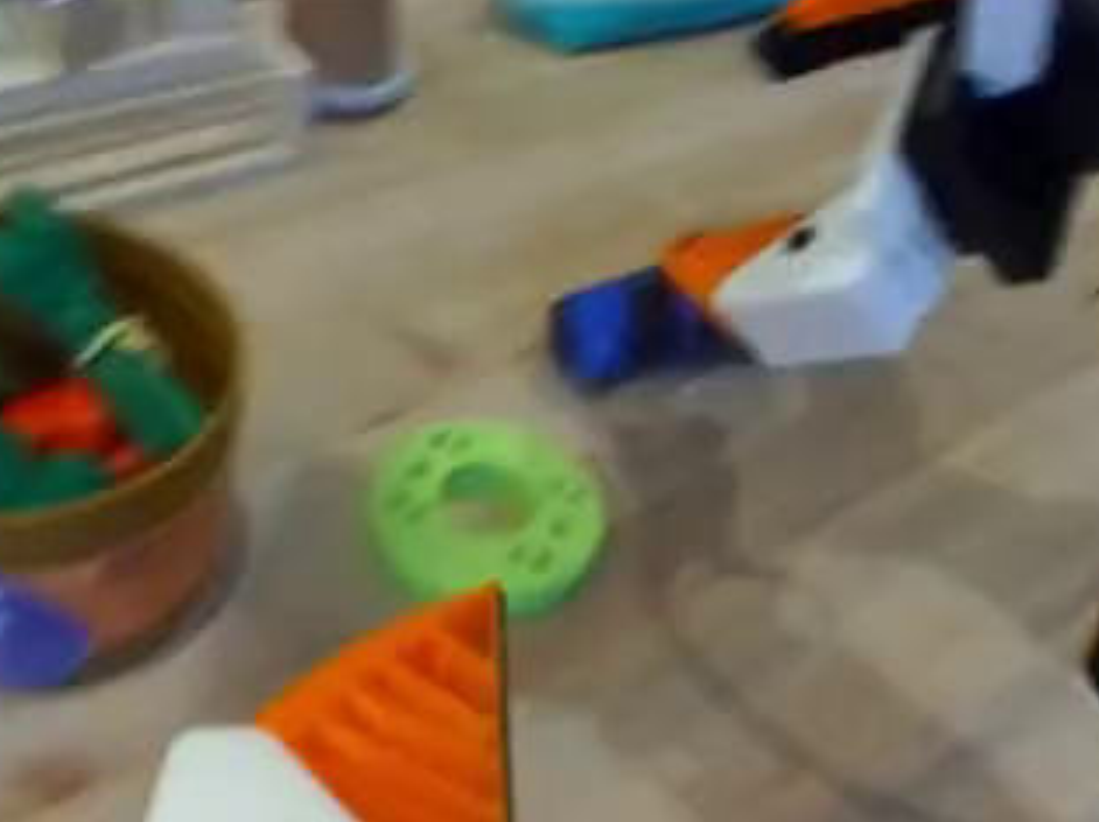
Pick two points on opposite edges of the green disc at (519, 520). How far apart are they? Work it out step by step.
Real span ≈ 8.7 cm
Endpoints: (367, 496), (602, 534)
Span in pixels = √((602 - 367)² + (534 - 496)²) = 238 px
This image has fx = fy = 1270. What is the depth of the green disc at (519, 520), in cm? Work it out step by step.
Distance = focal length × real span / span in pixels = 1270 × 8.7 / 238 = 46.4 cm
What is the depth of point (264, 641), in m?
0.438
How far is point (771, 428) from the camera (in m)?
0.550
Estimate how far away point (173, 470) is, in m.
0.354
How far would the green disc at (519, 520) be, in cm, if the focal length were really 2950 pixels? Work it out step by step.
Distance = focal length × real span / span in pixels = 2950 × 8.7 / 238 = 107.8 cm
